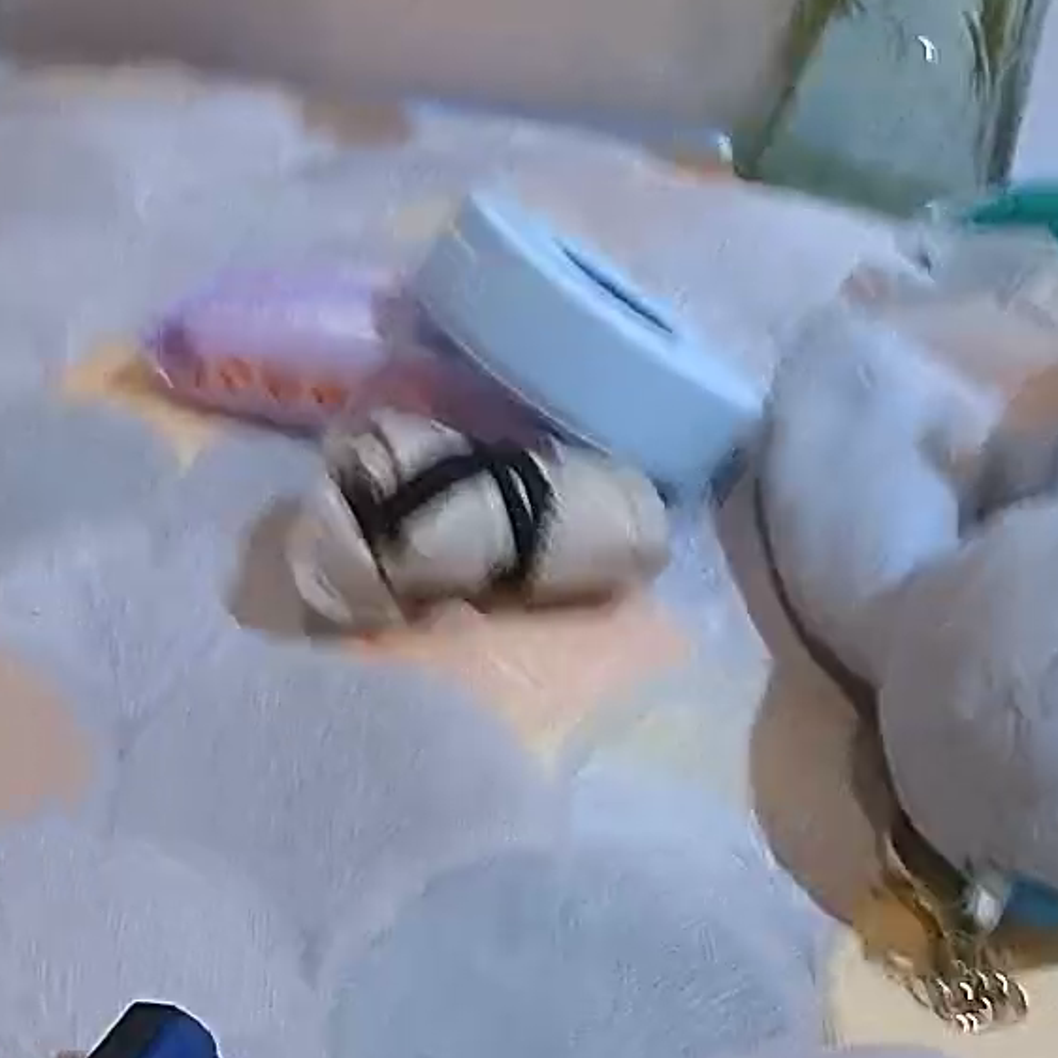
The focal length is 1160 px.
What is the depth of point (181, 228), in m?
0.245
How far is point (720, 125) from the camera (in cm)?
38.8
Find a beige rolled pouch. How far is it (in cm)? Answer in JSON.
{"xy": [460, 518], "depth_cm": 16.4}
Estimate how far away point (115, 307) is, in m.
0.220
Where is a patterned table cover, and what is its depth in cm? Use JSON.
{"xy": [253, 782], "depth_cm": 15.3}
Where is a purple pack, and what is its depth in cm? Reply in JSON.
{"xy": [290, 349], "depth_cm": 19.4}
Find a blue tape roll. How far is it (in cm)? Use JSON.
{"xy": [573, 330], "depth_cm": 17.5}
